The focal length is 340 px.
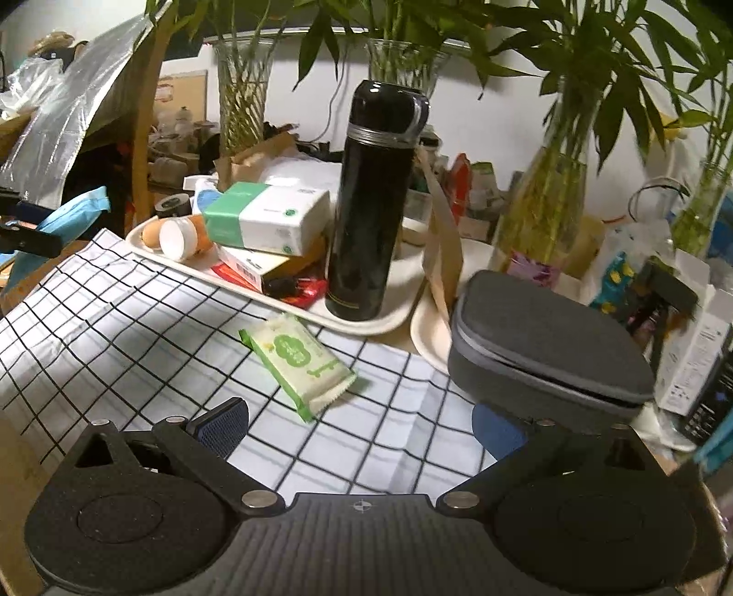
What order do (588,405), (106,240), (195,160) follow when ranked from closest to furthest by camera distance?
(588,405), (106,240), (195,160)

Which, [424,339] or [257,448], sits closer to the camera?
[257,448]

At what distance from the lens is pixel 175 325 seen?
13.04 inches

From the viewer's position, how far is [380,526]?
50mm

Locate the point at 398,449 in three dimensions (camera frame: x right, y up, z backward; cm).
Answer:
(2.9, -10.5, -26.3)

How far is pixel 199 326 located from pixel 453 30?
420 mm

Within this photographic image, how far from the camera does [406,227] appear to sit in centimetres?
55.5

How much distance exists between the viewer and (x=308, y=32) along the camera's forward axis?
36.4cm

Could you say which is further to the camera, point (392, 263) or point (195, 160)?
point (195, 160)

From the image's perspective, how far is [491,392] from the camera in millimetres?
276

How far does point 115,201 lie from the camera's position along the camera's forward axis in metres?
0.578

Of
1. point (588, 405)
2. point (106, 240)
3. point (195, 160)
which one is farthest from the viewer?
point (195, 160)

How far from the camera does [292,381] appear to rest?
0.927 ft

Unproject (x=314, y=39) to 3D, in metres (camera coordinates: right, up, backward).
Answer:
(-0.071, 0.411, -0.379)

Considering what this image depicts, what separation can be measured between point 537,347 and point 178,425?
263 mm

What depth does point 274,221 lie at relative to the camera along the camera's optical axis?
1.160 ft

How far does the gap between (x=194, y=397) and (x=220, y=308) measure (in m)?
0.122

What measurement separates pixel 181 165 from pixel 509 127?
90.2 centimetres

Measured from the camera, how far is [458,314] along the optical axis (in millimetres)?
292

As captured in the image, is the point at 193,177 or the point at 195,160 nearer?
the point at 193,177

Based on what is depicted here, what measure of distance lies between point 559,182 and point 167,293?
1.643 feet

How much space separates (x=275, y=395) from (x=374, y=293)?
5.82 inches

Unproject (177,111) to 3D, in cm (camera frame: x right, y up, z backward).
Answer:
(-67.8, 76.2, -96.3)
